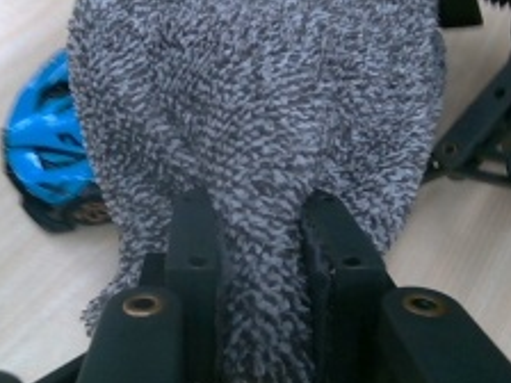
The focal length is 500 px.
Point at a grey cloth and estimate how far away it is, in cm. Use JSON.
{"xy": [256, 46], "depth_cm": 12.9}
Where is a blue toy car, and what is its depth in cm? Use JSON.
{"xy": [46, 158], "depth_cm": 17.6}
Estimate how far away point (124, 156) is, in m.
0.112
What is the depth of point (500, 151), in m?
0.165
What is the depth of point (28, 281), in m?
0.173
